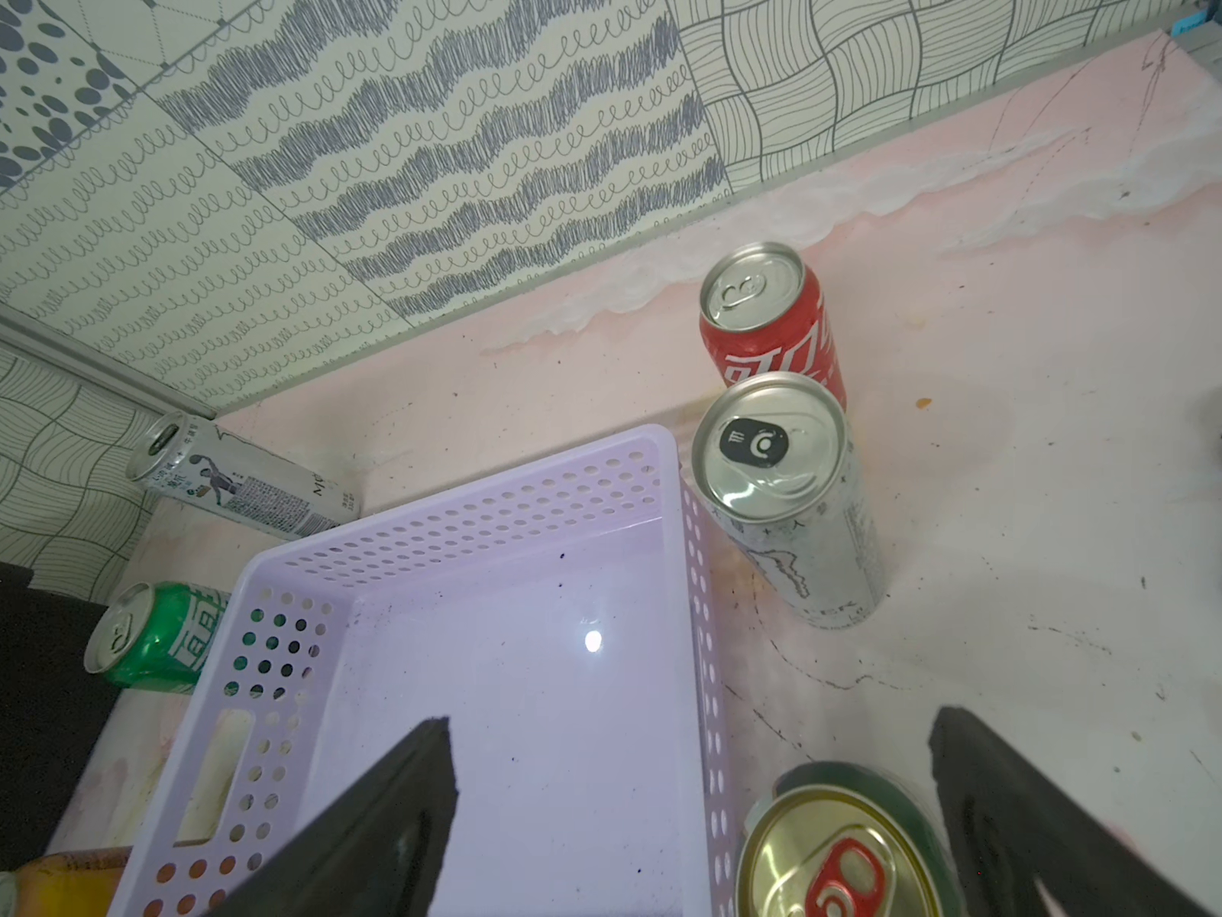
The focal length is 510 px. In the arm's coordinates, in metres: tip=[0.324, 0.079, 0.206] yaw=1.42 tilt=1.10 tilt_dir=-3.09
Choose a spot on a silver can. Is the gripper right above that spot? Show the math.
Silver can: at (774, 463)
Where the gripper would land: (790, 774)
Offset right in the picture ≈ 0.012 m, after correcting for the viewing angle (in raw pixels, the point is left of the landing spot)
Offset up in the picture ≈ 0.081 m
Picture right, in the arm's axes = (cos(yaw), sin(yaw)) = (cos(1.42), sin(1.42)) = (0.150, 0.989)
Picture up, in the arm's axes = (-sin(yaw), cos(yaw)) = (-0.989, 0.150)
Move = offset right × picture right + offset up × picture up = 0.012 × (0.150, 0.989) + 0.081 × (-0.989, 0.150) = (-0.078, 0.024) m
Goal = tip + move = (0.324, 0.079) + (-0.078, 0.024) = (0.246, 0.103) m
Distance to move = √((-0.078)² + 0.024²) = 0.082 m
Lined up (within 0.02 m)? 0.082 ≥ 0.02, so no
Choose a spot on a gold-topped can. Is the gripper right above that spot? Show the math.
Gold-topped can: at (841, 851)
Where the gripper would land: (790, 774)
Offset right in the picture ≈ 0.014 m
Offset up in the picture ≈ -0.017 m
Picture right, in the arm's axes = (cos(yaw), sin(yaw)) = (cos(1.42), sin(1.42)) = (0.150, 0.989)
Picture up, in the arm's axes = (-sin(yaw), cos(yaw)) = (-0.989, 0.150)
Move = offset right × picture right + offset up × picture up = 0.014 × (0.150, 0.989) + (-0.017) × (-0.989, 0.150) = (0.019, 0.011) m
Goal = tip + move = (0.324, 0.079) + (0.019, 0.011) = (0.343, 0.090) m
Distance to move = √(0.019² + 0.011²) = 0.022 m
Lined up (within 0.02 m)? 0.022 ≥ 0.02, so no
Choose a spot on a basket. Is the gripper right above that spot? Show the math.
Basket: at (509, 606)
Where the gripper would land: (790, 774)
Offset right in the picture ≈ -0.212 m
Offset up in the picture ≈ 0.104 m
Picture right, in the arm's axes = (cos(yaw), sin(yaw)) = (cos(1.42), sin(1.42)) = (0.150, 0.989)
Picture up, in the arm's axes = (-sin(yaw), cos(yaw)) = (-0.989, 0.150)
Move = offset right × picture right + offset up × picture up = -0.212 × (0.150, 0.989) + 0.104 × (-0.989, 0.150) = (-0.135, -0.194) m
Goal = tip + move = (0.324, 0.079) + (-0.135, -0.194) = (0.189, -0.115) m
Distance to move = √((-0.135)² + (-0.194)²) = 0.236 m
Lined up (within 0.02 m)? 0.236 ≥ 0.02, so no
